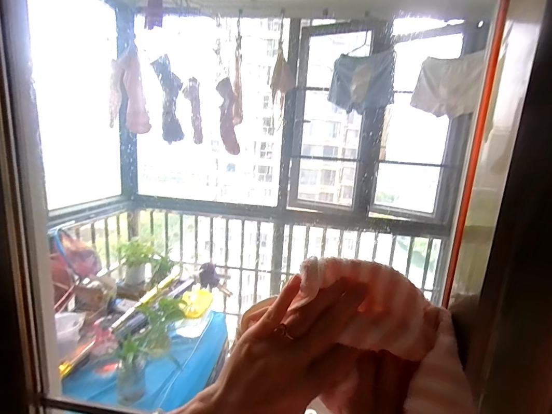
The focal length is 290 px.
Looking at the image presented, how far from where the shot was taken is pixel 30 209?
335 mm

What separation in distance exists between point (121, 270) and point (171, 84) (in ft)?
4.99

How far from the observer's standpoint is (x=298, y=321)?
0.839 ft

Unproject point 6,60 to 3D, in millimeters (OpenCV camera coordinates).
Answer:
(-276, -150, 300)

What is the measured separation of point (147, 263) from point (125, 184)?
0.58m

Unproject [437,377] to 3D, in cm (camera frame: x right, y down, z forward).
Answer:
(11.9, 12.7, 21.7)

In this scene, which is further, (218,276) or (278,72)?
(218,276)

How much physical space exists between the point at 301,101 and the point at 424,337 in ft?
5.86

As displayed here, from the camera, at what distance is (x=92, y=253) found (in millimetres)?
1482

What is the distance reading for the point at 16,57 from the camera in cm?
31.6

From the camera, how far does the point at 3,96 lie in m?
0.30

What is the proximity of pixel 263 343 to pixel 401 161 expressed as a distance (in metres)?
1.81

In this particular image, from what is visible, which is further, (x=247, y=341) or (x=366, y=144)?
(x=366, y=144)

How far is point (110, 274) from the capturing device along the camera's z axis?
181.8 cm

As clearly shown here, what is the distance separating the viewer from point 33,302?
35.2 cm

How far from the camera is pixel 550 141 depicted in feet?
0.63

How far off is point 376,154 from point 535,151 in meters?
1.61

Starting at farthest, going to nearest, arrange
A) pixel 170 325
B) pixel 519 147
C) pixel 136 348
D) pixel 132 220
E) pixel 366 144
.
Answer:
pixel 132 220 > pixel 366 144 > pixel 170 325 > pixel 136 348 > pixel 519 147

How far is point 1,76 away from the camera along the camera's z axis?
29.2 centimetres

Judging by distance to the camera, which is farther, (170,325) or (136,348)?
(170,325)

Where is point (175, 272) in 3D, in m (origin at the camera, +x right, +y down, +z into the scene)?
(-0.539, 0.353, 1.573)

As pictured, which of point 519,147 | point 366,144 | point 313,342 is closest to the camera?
point 519,147

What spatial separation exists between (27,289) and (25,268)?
0.03 meters
